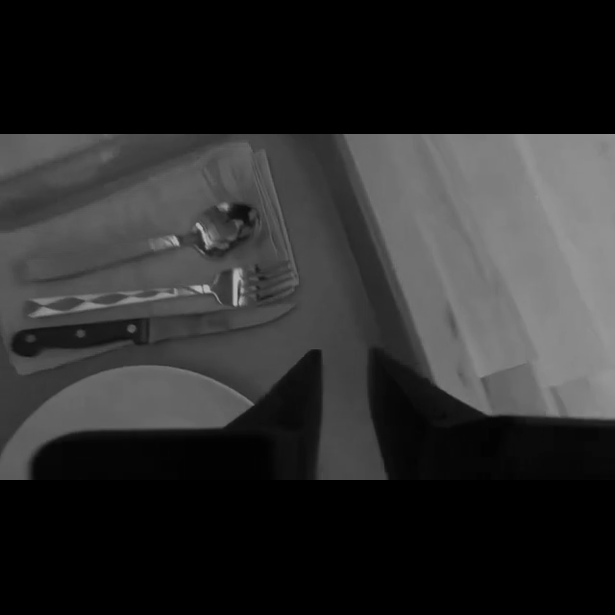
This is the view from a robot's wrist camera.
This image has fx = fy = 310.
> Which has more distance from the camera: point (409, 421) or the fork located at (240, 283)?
fork located at (240, 283)
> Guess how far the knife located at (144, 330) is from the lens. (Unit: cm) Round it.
23
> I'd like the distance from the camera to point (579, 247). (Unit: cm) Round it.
23
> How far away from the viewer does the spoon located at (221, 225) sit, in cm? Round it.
24
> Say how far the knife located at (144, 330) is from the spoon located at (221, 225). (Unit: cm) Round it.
10
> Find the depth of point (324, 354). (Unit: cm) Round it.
23
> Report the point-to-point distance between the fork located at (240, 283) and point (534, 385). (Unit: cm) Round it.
23
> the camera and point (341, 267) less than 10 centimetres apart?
No
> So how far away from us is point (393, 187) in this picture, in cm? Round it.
24
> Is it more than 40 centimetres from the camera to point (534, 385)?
No
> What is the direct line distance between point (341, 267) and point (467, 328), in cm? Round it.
10
